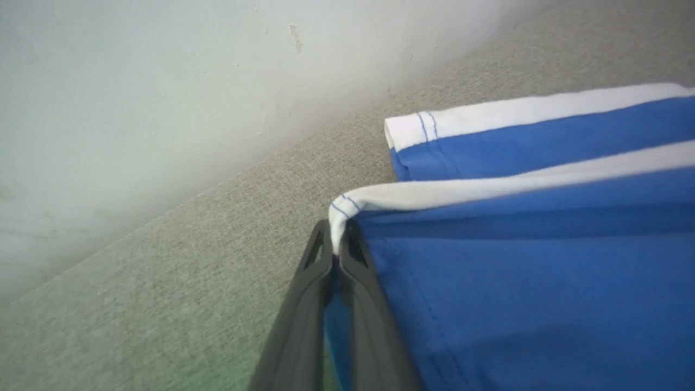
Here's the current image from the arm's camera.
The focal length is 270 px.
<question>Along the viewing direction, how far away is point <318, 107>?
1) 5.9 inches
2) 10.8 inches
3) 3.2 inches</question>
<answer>2)</answer>
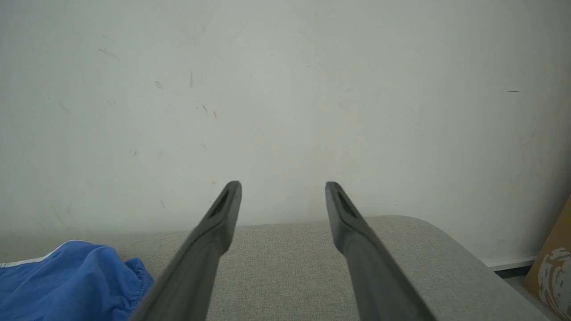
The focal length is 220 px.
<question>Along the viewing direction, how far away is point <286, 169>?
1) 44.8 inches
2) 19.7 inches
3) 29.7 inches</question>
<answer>2)</answer>
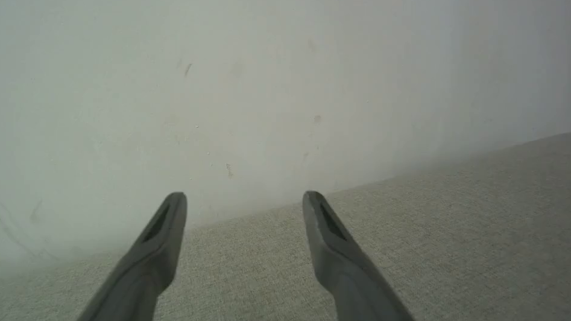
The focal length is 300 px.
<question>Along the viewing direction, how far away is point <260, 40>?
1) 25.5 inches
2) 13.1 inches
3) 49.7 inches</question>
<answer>2)</answer>
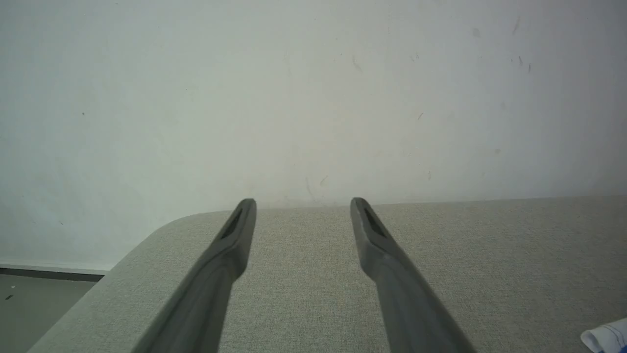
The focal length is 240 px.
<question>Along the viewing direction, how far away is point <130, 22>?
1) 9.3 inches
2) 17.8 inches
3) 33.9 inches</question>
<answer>2)</answer>
